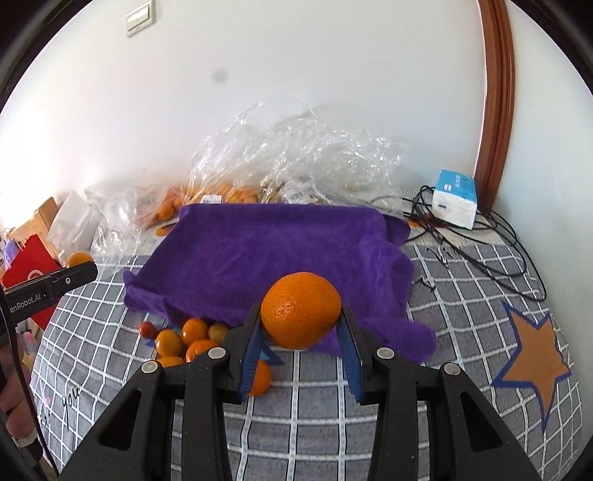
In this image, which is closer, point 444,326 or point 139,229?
point 444,326

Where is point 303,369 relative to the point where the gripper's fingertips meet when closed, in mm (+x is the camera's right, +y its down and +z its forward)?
(2, 80, 76)

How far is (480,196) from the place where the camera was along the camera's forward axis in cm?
43.5

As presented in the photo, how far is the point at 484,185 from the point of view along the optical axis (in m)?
0.42

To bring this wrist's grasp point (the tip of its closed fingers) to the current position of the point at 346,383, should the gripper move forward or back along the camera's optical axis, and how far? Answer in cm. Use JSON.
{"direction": "forward", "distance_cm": 6.0}

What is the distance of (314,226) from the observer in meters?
0.36

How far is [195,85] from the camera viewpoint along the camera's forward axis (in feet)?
1.17

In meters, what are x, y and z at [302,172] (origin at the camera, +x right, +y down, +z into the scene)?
(0.004, -0.148, 0.410)

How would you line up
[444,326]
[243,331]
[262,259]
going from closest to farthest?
1. [243,331]
2. [444,326]
3. [262,259]

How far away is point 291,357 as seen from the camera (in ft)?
0.71

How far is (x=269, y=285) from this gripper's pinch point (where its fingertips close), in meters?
0.16

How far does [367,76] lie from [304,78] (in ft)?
0.42

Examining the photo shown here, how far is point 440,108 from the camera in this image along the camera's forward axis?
35.8 centimetres

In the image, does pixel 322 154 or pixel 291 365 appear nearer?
pixel 291 365

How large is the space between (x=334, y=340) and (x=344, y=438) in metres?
0.10

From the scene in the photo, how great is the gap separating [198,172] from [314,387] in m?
0.45

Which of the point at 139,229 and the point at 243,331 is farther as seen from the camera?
the point at 139,229

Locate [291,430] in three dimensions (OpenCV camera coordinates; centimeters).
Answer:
(-0.8, 15.9, 15.7)

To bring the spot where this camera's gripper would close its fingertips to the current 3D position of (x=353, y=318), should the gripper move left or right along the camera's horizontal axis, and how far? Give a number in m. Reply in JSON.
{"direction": "right", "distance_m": 0.022}

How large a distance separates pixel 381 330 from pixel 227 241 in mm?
267

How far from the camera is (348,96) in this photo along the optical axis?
0.37 metres

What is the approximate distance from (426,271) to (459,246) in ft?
0.36

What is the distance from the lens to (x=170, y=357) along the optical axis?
0.643ft

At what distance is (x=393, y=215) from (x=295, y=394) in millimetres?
314

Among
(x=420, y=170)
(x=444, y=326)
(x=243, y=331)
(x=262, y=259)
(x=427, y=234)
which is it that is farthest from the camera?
(x=420, y=170)

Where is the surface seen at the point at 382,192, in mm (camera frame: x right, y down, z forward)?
(155, -114, 408)

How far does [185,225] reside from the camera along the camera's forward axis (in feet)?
1.19
